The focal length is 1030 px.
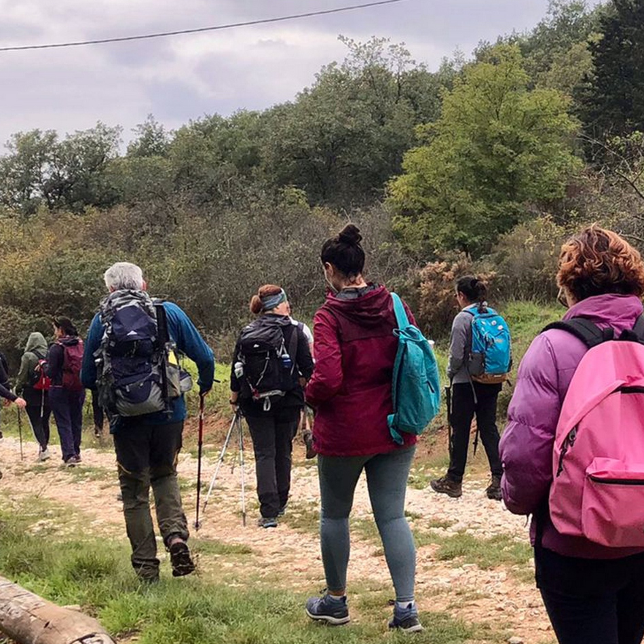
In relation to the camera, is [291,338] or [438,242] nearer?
[291,338]

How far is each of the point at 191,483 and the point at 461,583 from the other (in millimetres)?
5138

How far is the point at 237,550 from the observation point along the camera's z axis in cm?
789

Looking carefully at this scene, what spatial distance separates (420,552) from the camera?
7.58 metres

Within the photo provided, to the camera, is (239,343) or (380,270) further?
(380,270)

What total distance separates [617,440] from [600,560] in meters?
0.37

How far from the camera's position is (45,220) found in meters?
31.9

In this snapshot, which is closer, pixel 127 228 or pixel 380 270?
pixel 380 270

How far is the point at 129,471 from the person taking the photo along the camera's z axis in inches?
242

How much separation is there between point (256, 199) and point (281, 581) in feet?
79.1

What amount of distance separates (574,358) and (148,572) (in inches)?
158

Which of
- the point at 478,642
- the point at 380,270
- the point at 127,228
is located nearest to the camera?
the point at 478,642

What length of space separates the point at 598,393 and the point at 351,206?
109 feet

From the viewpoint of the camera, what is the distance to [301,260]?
81.7ft

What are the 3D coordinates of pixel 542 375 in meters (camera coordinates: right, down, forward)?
(0.63, 0.15, 2.94)

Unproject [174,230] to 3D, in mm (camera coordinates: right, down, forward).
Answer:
(-3961, -2490, 27936)

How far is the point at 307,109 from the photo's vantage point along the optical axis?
42148mm

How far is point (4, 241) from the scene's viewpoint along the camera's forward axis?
28.4m

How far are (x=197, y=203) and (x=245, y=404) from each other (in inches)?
980

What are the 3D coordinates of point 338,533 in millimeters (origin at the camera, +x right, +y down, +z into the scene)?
(89, 1054, 5328)

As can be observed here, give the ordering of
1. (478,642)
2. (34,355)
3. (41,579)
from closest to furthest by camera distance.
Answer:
(478,642) → (41,579) → (34,355)

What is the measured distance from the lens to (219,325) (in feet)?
79.8

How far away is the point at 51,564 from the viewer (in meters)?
6.85
